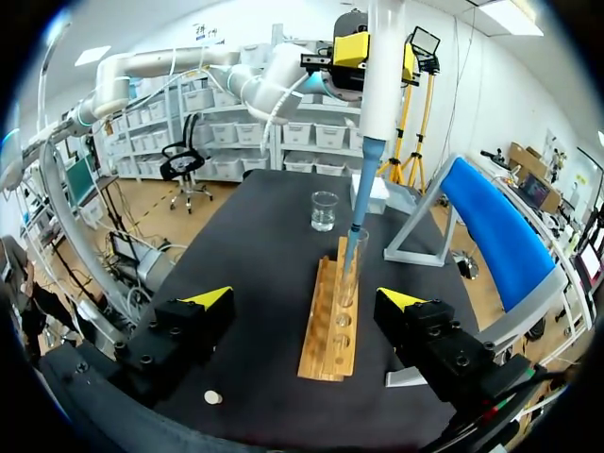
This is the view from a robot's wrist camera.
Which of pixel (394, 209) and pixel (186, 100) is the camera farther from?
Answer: pixel (186, 100)
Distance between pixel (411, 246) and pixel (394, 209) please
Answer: 17.2 centimeters
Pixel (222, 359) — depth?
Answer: 24.2 centimeters
